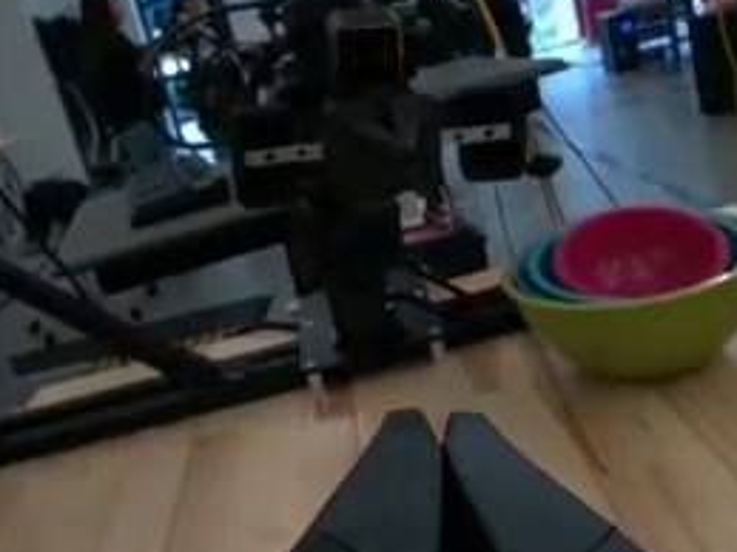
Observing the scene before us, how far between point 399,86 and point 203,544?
32.2cm

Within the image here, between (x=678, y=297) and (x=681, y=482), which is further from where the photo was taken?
(x=678, y=297)

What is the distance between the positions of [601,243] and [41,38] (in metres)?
4.579

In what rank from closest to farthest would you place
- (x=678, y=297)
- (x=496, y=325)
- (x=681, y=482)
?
(x=681, y=482), (x=678, y=297), (x=496, y=325)

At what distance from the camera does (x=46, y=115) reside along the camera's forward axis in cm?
477.5

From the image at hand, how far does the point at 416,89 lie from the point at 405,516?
56.0 centimetres

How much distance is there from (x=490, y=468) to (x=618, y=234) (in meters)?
0.637

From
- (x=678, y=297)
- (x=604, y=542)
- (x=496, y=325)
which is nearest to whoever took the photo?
(x=604, y=542)

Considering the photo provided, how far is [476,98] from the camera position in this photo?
60.1cm

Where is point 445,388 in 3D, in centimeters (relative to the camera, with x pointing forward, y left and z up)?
(72.0, -5.9, -8.8)

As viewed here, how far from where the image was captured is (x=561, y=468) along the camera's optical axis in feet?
1.875

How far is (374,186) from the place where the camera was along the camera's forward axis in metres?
0.564

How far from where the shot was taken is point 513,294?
2.155ft

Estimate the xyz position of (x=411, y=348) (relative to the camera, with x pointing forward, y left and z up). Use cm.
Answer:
(79.2, -3.6, -6.2)

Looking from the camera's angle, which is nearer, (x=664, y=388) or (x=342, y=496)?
(x=342, y=496)

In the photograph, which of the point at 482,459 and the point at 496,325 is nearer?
the point at 482,459

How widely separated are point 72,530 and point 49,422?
18.6 cm

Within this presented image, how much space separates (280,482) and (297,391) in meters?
0.155

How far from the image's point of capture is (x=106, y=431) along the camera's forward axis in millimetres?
788

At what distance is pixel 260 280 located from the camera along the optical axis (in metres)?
1.232

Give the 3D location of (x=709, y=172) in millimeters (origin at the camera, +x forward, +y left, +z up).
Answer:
(3600, -1311, 398)

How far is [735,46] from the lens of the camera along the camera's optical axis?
14.492 ft

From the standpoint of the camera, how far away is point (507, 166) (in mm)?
615
